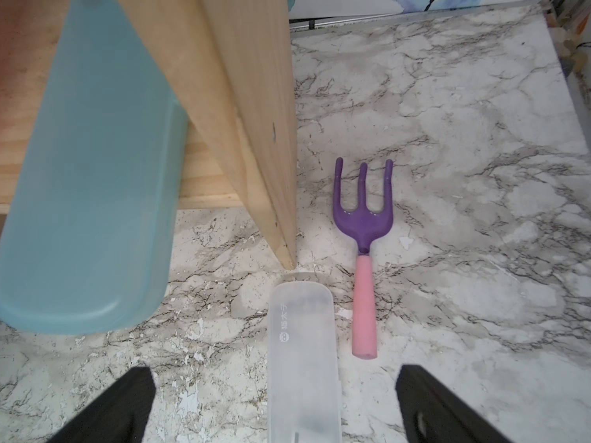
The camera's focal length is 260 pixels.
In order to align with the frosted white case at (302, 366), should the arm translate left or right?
Right
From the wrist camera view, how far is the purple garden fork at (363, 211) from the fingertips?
10.5 inches
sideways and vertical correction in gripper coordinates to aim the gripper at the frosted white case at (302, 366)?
1.2 inches right / 6.0 inches down
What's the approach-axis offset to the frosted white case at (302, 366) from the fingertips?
5.1 inches
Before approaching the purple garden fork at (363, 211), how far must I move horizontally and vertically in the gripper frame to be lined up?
4.4 inches right / 1.3 inches down
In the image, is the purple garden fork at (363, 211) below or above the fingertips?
Above
